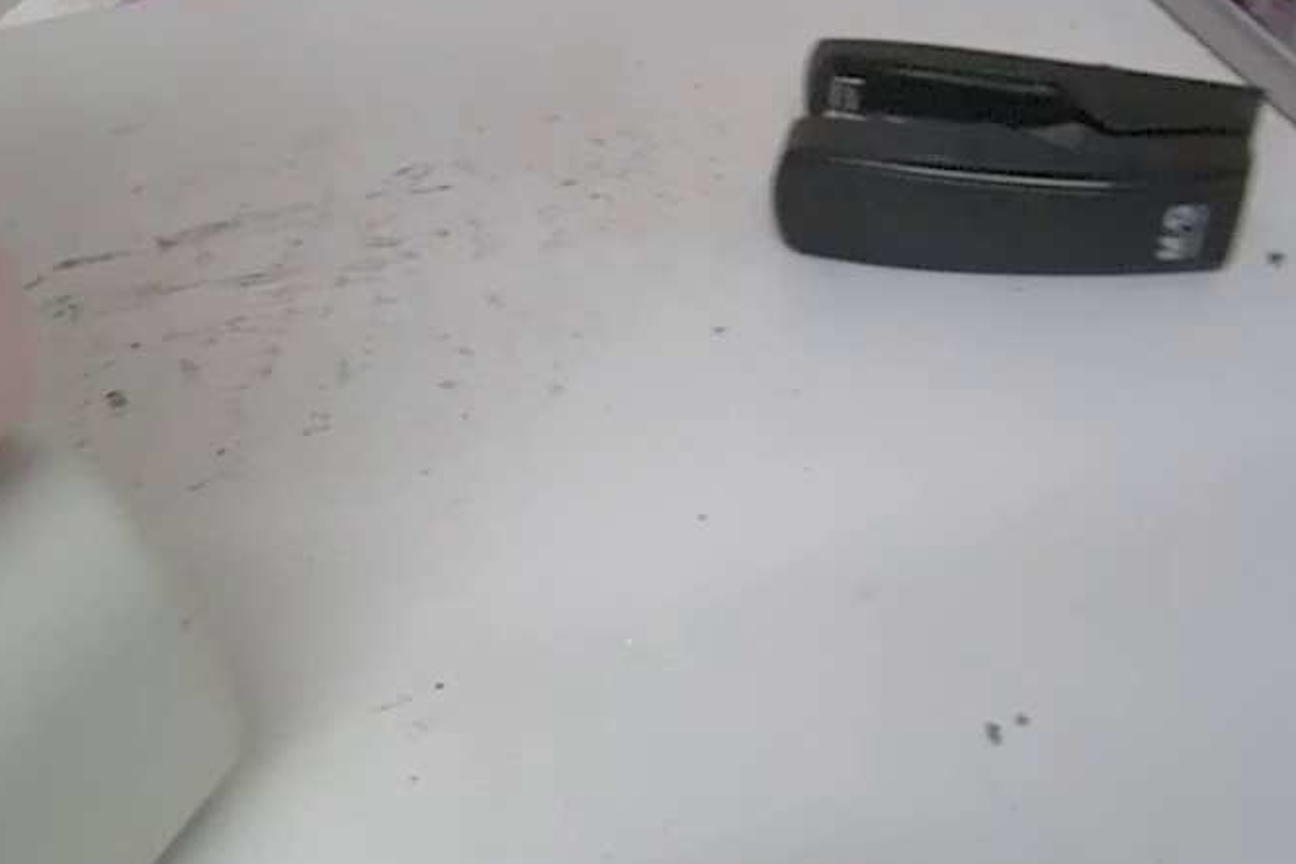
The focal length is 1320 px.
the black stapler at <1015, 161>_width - 4.9 cm
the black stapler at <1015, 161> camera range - 28.7 cm
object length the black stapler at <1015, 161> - 9.8 cm
